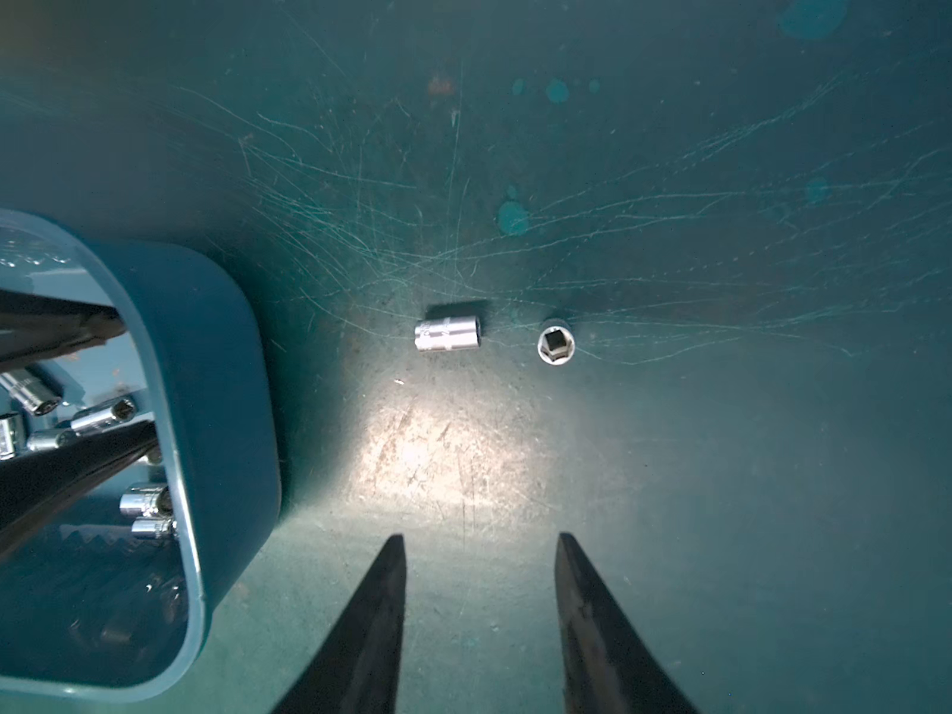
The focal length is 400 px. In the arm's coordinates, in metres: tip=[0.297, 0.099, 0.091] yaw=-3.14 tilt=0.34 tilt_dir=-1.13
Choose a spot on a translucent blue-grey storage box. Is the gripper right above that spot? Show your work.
Translucent blue-grey storage box: at (84, 620)
Going straight down, the gripper lands at: (508, 439)
Gap right in the image ≈ -0.182 m
Gap up in the image ≈ -0.076 m
Image right, in the arm's axes = (cos(yaw), sin(yaw)) = (cos(-3.14), sin(-3.14)) = (-1.000, -0.002)
Image up, in the arm's axes = (-sin(yaw), cos(yaw)) = (0.002, -1.000)
Move = gap right × image right + gap up × image up = -0.182 × (-1.000, -0.002) + (-0.076) × (0.002, -1.000) = (0.182, 0.076) m
Target = tip + move = (0.297, 0.099) + (0.182, 0.076) = (0.479, 0.175) m
Distance to move = √(0.182² + 0.076²) = 0.197 m
Lined up (within 0.02 m)? 0.197 ≥ 0.02, so no
